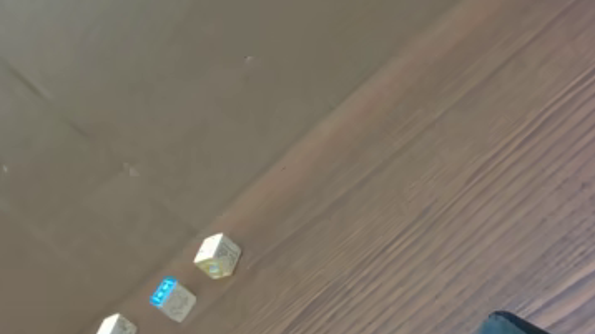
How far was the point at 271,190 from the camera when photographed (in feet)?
1.999

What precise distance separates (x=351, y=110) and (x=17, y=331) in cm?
52.3

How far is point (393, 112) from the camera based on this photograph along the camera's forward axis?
21.28 inches

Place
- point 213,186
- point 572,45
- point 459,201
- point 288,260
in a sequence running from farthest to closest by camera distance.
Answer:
point 213,186, point 288,260, point 572,45, point 459,201

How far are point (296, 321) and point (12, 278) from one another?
16.72 inches

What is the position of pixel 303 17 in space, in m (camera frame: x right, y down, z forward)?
(0.005, -0.163, 0.586)

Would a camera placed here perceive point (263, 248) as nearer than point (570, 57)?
No

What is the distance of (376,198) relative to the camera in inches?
18.14

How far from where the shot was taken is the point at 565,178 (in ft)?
1.124

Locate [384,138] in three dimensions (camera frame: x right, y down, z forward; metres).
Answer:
(0.079, -0.027, 0.518)

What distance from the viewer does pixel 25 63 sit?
0.540m

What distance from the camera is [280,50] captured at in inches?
23.39

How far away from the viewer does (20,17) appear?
0.520 metres

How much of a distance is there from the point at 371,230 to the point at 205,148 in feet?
0.845

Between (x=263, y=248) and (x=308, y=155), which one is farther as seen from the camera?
(x=308, y=155)

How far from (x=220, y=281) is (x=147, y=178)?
16.2 centimetres

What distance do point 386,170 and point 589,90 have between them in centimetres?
16.0

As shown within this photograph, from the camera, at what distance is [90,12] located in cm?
53.4

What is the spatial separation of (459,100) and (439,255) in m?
0.161

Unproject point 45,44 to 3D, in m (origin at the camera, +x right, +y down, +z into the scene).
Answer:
(-0.267, -0.131, 0.536)

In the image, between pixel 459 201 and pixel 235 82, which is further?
pixel 235 82

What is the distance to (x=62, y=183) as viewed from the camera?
60.4 cm

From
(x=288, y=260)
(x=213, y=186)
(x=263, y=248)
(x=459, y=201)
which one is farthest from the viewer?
(x=213, y=186)
